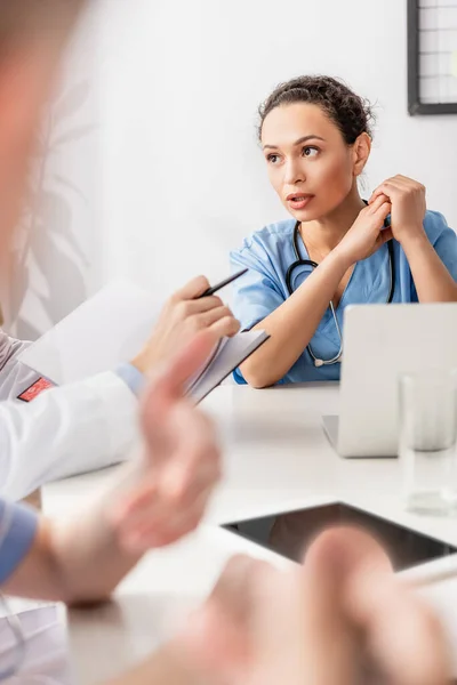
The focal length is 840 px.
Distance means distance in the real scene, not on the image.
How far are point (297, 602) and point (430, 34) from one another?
2087 millimetres

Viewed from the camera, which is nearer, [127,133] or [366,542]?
[366,542]

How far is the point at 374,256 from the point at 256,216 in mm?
728

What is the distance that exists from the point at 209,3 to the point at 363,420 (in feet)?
5.28

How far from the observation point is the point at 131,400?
28.6 inches

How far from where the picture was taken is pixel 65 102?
2.09 m

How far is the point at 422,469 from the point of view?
64 cm

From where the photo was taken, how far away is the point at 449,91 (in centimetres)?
208

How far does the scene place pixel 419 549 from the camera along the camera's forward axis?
0.52 m

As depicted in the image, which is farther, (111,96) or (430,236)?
(111,96)

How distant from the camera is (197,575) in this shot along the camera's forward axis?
497mm

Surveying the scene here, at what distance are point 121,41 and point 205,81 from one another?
23cm

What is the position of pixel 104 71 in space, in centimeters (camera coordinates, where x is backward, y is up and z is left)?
(-210, 68, 31)

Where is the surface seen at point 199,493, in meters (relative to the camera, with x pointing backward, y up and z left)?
(-0.37, -0.07, 0.01)

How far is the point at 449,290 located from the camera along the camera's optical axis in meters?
1.35

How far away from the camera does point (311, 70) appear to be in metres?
2.08

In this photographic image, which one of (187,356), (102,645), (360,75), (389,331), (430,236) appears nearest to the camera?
(187,356)

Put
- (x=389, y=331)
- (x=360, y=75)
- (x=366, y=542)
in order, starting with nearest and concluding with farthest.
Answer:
(x=366, y=542), (x=389, y=331), (x=360, y=75)

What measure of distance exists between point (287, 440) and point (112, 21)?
1.56 meters

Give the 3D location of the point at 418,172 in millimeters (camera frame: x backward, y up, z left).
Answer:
(-2102, 426, -478)

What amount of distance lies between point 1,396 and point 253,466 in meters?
0.48

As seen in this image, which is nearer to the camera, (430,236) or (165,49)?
(430,236)

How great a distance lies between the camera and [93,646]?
41cm
